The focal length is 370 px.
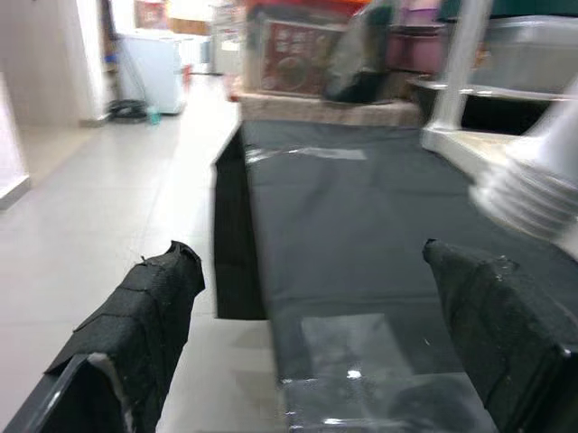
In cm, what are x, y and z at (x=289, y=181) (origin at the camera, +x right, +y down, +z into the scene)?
(-0.5, -4.1, 45.1)

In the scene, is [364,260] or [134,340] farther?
[364,260]

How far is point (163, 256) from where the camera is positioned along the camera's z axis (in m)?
0.090

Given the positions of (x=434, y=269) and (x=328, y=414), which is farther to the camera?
(x=328, y=414)

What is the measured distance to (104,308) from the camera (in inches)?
2.79

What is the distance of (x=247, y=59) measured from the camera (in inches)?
40.80

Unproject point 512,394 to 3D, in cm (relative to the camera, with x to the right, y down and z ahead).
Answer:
(4.0, 3.3, 6.8)

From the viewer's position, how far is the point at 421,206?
422 mm

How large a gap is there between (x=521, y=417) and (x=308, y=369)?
147mm

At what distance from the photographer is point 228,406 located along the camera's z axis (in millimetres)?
896

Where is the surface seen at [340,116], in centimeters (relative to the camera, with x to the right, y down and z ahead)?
(13.9, -29.4, 109.6)

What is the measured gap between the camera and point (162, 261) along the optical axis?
0.286 ft

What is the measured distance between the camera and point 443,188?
48.3 cm

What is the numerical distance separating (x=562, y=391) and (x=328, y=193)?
0.373m

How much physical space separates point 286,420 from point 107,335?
0.452 feet

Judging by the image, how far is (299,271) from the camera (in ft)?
0.934

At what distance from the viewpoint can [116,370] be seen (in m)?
0.063

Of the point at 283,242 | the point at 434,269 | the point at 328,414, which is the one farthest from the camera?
the point at 283,242

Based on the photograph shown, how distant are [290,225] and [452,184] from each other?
0.266 metres

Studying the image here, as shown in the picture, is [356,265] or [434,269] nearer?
[434,269]

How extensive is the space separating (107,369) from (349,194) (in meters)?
0.387

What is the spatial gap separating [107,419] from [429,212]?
39.2 cm

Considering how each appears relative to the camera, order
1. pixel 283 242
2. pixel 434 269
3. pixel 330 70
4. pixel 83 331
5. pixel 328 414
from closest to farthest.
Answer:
pixel 83 331 → pixel 434 269 → pixel 328 414 → pixel 283 242 → pixel 330 70
